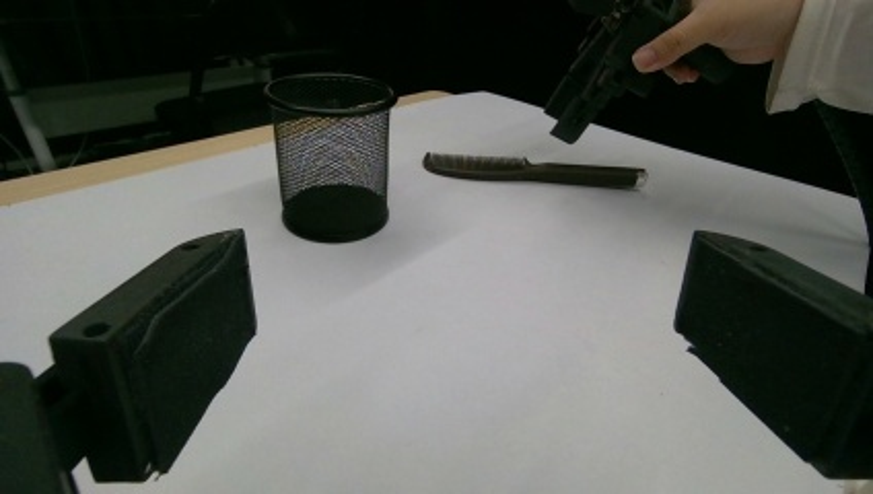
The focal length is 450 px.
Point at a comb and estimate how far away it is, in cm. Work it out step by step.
Location: (534, 171)
Opposite edges: (422, 164), (644, 177)
Size in pixels = sqrt((644 - 422)^2 + (177 - 164)^2) = 222 px
Real size: about 21.6 cm
Depth = focal length * real size / size in pixels = 450 * 21.6 / 222 = 43.8 cm
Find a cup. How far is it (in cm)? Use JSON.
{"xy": [332, 155], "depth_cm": 29.0}
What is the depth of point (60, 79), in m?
1.467
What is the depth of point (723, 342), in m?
0.085
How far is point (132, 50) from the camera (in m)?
1.548
